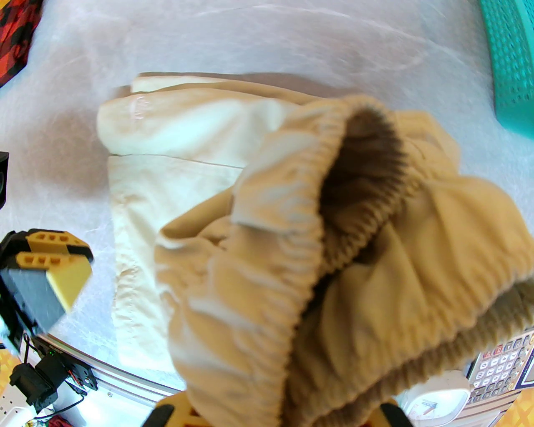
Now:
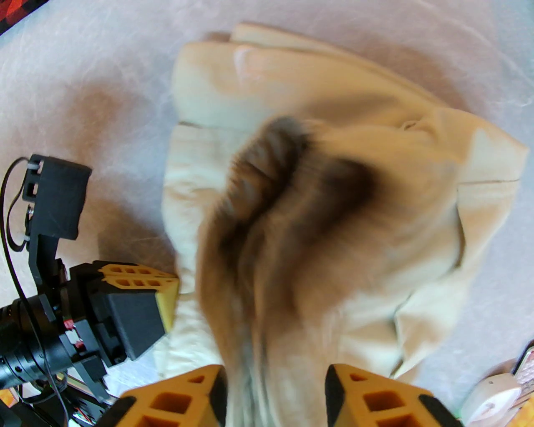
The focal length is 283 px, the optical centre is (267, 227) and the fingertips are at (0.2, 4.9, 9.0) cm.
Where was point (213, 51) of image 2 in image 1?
[116, 105]
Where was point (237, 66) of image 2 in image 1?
[131, 113]
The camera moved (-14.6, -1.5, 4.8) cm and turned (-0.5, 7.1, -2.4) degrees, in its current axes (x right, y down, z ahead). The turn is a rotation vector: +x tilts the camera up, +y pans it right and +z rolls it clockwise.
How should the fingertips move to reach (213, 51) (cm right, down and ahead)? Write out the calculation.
Same point in image 1: (116, 105)
Lens distortion: too large to triangulate
Estimated depth ≈ 15.0 cm
Right of the camera ≈ -3.5 cm
Down from the camera ≈ -11.2 cm
From the fingertips = (right, down, depth) - fingertips = (-3.5, -11.2, 15.0) - (0.2, 4.9, 9.0) = (-3.7, -16.1, 6.0) cm
Between the fingers? no
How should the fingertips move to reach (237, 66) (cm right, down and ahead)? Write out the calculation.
Same point in image 1: (131, 113)
Lens distortion: too large to triangulate
Estimated depth ≈ 15.2 cm
Right of the camera ≈ -1.9 cm
Down from the camera ≈ -10.0 cm
From the fingertips = (right, down, depth) - fingertips = (-1.9, -10.0, 15.2) - (0.2, 4.9, 9.0) = (-2.1, -14.9, 6.2) cm
Between the fingers? no
